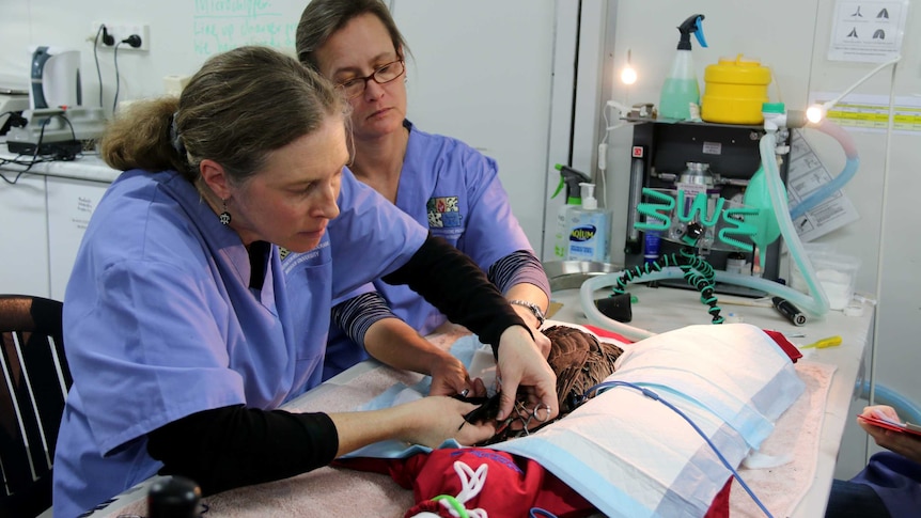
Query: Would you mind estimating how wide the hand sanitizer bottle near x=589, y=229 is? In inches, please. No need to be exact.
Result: Approximately 4 inches.
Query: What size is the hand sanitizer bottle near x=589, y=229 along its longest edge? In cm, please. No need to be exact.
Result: close to 19 centimeters
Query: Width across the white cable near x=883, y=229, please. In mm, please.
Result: About 7 millimeters, judging by the image.
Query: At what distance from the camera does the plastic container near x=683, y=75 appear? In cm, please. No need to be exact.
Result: Estimated at 308 centimeters.
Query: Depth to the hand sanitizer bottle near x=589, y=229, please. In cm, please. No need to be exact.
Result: Looks like 311 centimeters.
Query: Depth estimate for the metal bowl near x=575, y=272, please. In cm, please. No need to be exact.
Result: Depth: 303 centimeters.
